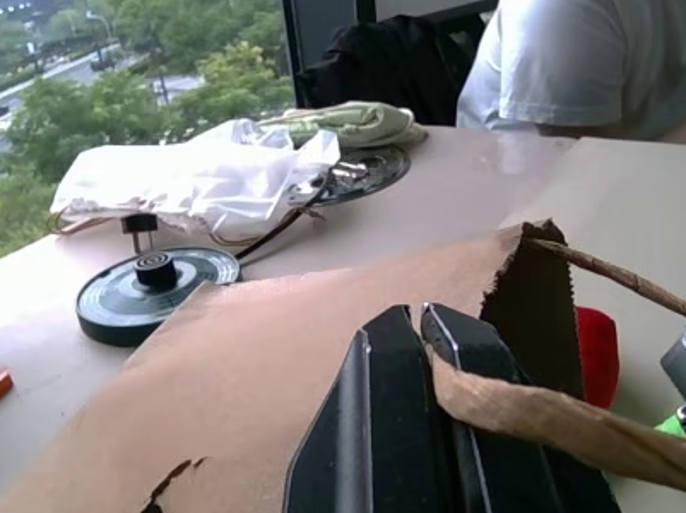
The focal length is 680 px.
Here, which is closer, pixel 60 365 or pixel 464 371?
pixel 464 371

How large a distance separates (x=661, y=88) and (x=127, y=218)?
691 millimetres

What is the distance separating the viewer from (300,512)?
60 mm

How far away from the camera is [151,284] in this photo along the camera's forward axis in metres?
0.482

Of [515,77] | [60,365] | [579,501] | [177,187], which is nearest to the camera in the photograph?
[579,501]

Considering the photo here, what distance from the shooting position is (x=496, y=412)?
61 millimetres

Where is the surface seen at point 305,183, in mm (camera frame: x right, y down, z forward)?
(-34, -62, 597)

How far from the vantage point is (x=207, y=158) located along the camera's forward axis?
0.619 meters

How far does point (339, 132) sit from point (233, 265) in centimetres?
28.1

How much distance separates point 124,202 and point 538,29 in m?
0.558

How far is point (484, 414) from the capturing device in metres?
0.062

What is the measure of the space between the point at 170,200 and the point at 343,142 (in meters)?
0.228

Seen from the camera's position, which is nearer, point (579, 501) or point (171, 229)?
point (579, 501)

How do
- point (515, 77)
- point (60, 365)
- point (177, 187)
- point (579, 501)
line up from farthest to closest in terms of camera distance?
1. point (515, 77)
2. point (177, 187)
3. point (60, 365)
4. point (579, 501)

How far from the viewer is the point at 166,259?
19.42 inches

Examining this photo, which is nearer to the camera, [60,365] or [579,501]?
[579,501]

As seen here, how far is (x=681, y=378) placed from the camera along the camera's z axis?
0.522 ft

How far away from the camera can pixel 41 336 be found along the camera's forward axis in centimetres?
47.5

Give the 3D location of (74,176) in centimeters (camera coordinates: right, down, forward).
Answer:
(-25.2, -7.3, 64.1)

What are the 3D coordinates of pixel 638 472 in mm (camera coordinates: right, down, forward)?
(27, 20, 60)

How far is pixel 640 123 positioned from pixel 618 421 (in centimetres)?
92.4

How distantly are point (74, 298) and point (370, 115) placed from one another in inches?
14.85

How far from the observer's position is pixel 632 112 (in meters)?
0.874
